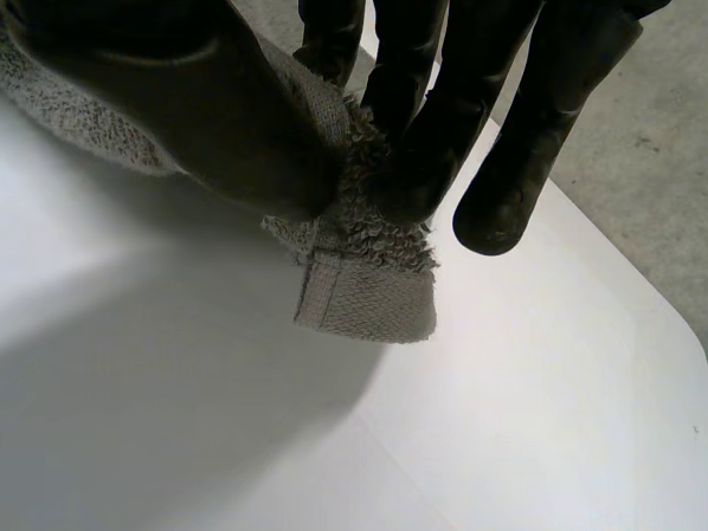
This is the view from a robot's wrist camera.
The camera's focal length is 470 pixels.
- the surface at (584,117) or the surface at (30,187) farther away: The surface at (584,117)
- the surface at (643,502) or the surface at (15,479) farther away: The surface at (643,502)
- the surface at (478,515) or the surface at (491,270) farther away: The surface at (491,270)
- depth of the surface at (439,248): 305 mm
